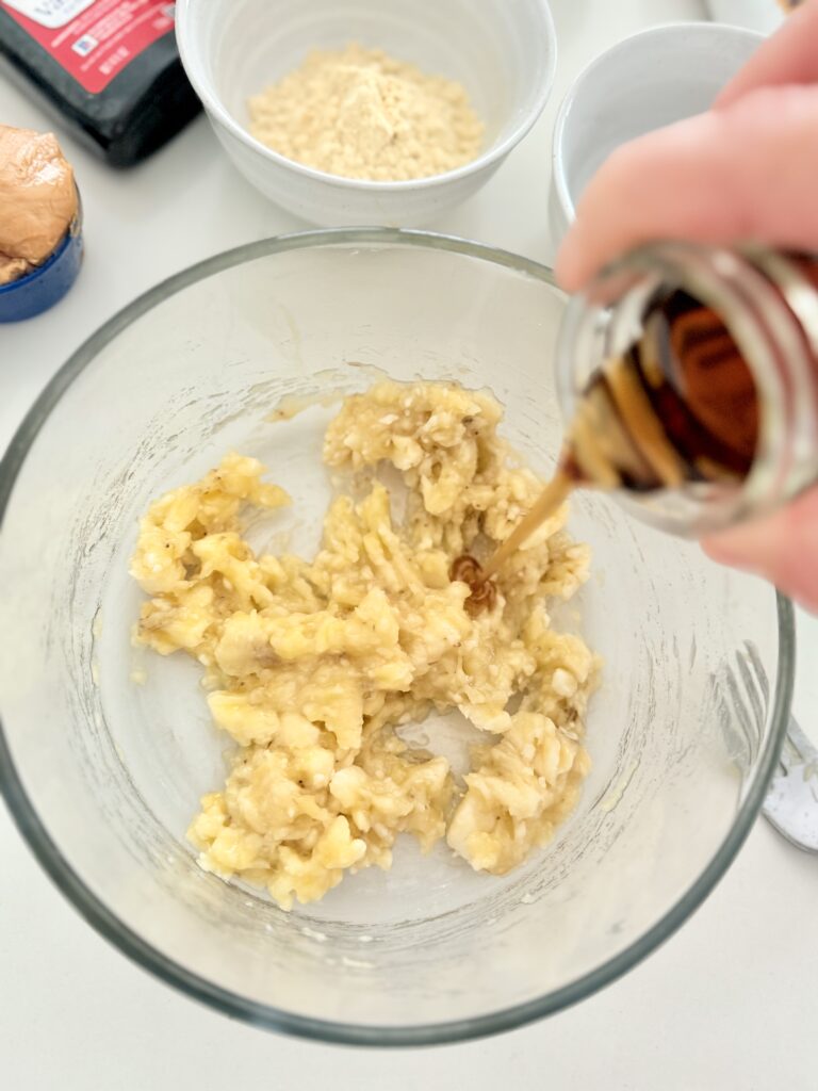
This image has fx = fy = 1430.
Input: In three-dimensional space, how far apart are the white cup at (638, 99) and the mashed banana at (375, 652) (centimeters)? Reply in plain English.
Output: It's about 18.9cm.
Input: With the gripper opened to 10cm, will the mashed banana fit between the fingers?
Output: no
Input: checking depth order, the mashed banana or the white cup at (638, 99) nearer the camera? Reply in plain English.
Output: The mashed banana is closer.
